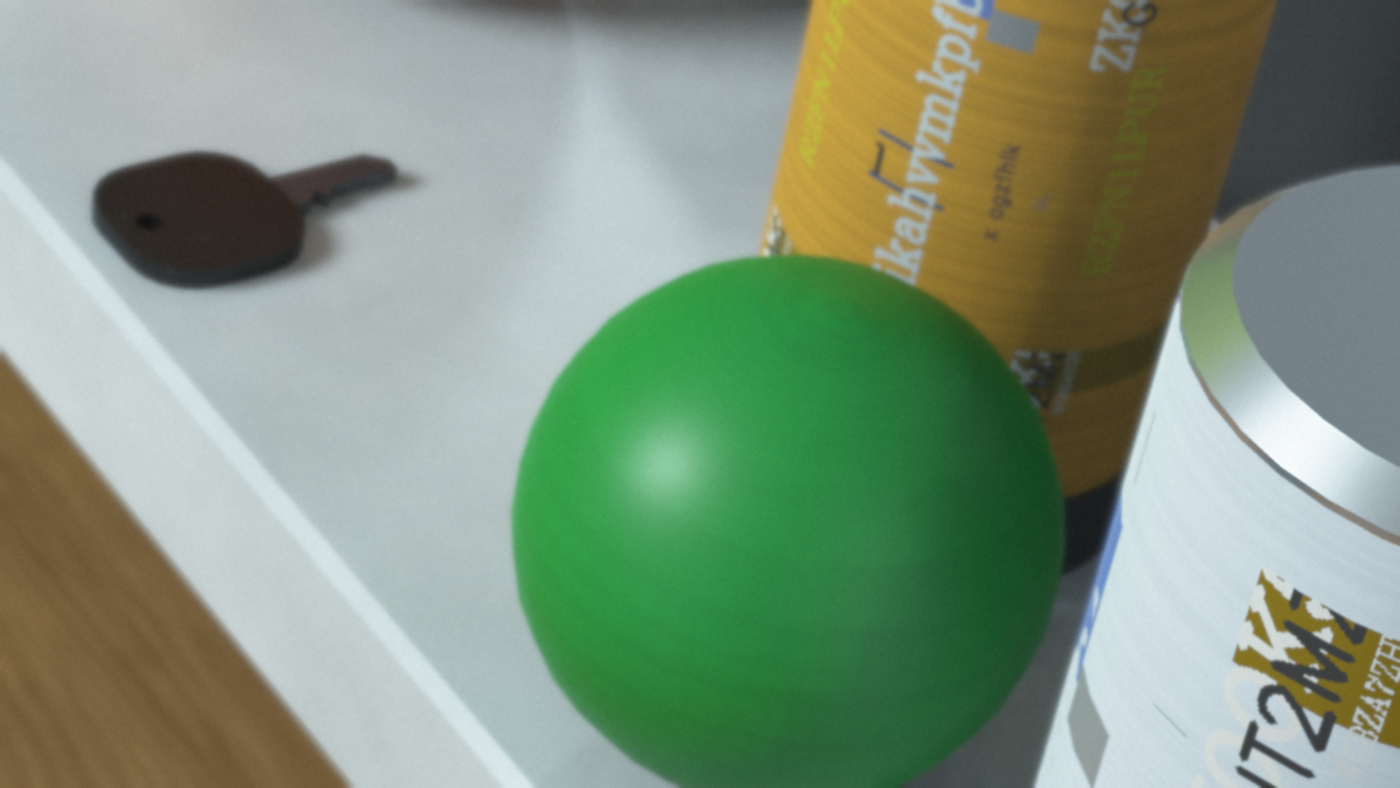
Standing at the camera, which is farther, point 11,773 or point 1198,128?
point 11,773

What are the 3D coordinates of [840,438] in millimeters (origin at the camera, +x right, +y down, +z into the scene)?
(16, 5, 460)

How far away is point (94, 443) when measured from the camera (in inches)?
22.65

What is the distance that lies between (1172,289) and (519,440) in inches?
3.61

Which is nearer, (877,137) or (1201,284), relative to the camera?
(1201,284)

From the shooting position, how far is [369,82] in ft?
2.02

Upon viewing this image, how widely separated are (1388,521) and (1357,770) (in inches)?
1.09

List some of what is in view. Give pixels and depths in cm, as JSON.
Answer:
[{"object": "ball", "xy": [787, 527], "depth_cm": 45.7}]

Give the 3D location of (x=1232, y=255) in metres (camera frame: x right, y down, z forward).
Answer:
(0.051, -0.013, 0.392)

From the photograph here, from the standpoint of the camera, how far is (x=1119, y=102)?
49.6 centimetres

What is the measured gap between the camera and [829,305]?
47.1 cm

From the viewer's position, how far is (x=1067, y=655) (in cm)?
53.4

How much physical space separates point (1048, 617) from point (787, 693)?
1.57 inches

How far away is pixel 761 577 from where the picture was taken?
0.46 meters

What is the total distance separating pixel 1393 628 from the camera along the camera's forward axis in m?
0.37

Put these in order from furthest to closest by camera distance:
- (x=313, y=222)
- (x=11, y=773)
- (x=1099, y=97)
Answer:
1. (x=11, y=773)
2. (x=313, y=222)
3. (x=1099, y=97)

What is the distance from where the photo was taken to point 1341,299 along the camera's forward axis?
38.8 cm

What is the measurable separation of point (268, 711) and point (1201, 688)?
4.908 feet
